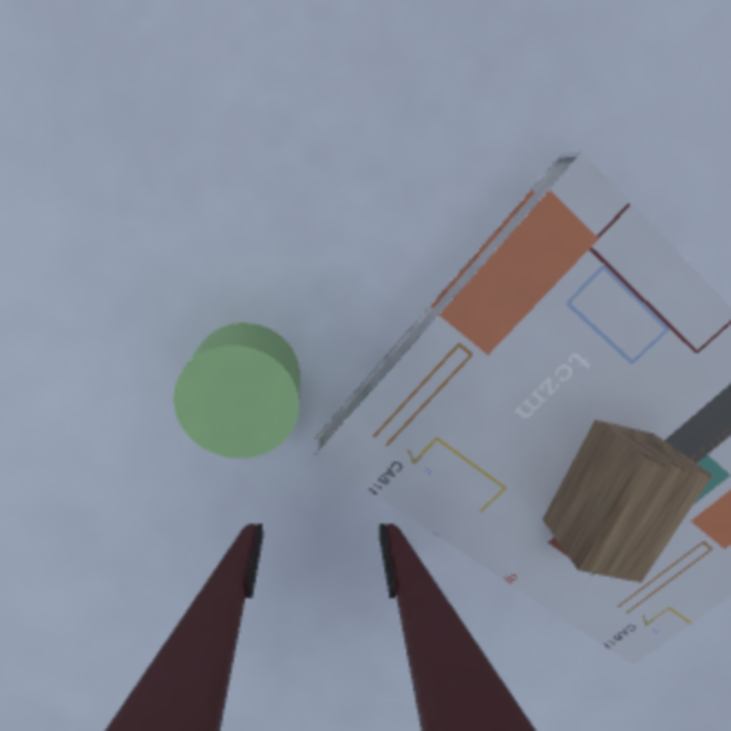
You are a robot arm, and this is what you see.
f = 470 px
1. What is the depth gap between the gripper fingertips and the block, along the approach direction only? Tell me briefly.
About 0.071 m, forward only.
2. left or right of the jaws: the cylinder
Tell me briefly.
Going by the photo, left.
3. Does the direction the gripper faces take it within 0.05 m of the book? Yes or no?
no
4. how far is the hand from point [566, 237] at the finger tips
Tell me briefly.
About 0.154 m straight-line.
